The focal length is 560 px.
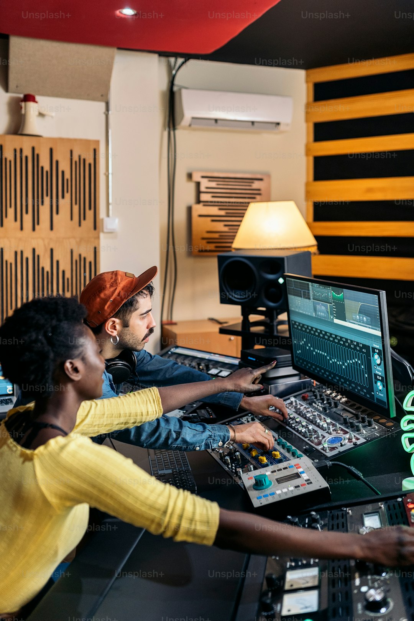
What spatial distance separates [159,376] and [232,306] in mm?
2334

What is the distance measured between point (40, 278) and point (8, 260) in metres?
0.22

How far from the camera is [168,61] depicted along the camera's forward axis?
4.17 metres

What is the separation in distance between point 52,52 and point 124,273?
204cm

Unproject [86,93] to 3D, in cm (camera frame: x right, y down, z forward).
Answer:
(-78, -140, 362)

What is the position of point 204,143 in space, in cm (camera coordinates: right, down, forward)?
(-2, -130, 436)

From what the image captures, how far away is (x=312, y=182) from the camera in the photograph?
4.62 metres

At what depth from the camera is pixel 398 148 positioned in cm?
419

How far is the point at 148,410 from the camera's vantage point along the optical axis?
1.50 meters

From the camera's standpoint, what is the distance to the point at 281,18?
334 centimetres

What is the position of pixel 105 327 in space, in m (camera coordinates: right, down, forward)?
(-0.35, 0.06, 1.93)

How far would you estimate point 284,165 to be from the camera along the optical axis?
15.0 ft

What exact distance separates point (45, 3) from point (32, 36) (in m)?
0.53

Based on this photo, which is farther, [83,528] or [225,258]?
[225,258]

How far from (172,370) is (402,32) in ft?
9.28

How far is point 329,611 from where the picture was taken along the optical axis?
925 mm

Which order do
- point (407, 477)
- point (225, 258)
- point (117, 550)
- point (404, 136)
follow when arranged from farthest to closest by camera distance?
point (404, 136), point (225, 258), point (407, 477), point (117, 550)

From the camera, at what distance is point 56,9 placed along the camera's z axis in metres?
2.82

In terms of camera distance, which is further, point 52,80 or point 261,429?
point 52,80

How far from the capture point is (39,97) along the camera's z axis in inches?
140

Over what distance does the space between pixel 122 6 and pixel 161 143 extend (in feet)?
4.89

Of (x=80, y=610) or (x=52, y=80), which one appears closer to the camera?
(x=80, y=610)

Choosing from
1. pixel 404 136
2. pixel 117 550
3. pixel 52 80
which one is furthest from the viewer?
pixel 404 136
